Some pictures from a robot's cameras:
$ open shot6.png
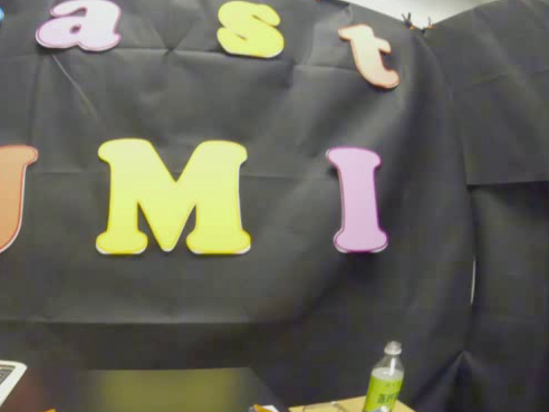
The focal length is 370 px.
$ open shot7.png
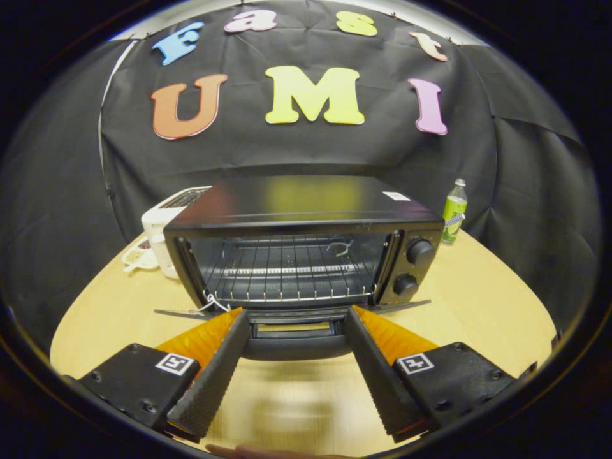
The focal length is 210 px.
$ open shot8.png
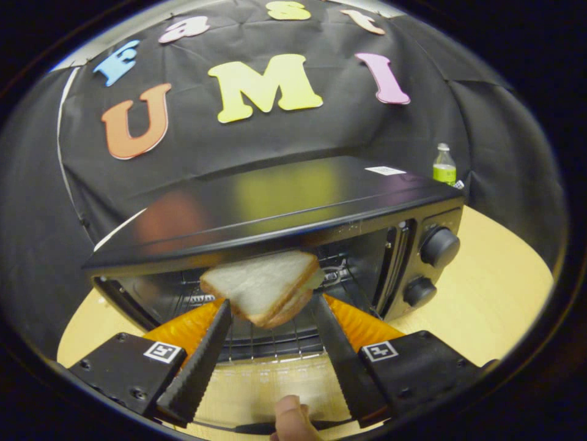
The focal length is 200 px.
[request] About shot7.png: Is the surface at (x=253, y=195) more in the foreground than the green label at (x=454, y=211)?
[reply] yep
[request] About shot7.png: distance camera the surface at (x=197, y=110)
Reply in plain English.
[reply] The camera is 0.564 metres from the surface at (x=197, y=110).
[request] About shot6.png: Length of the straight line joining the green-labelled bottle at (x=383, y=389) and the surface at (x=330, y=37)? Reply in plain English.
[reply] Looks like 1.161 metres.
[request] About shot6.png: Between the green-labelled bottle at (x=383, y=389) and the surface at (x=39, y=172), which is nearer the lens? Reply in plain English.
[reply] It looks like the green-labelled bottle at (x=383, y=389) is nearer.
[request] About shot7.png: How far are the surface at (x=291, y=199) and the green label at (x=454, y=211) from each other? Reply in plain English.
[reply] Just about 0.434 metres.
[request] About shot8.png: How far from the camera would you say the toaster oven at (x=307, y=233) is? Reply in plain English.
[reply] I'd say 0.095 metres.
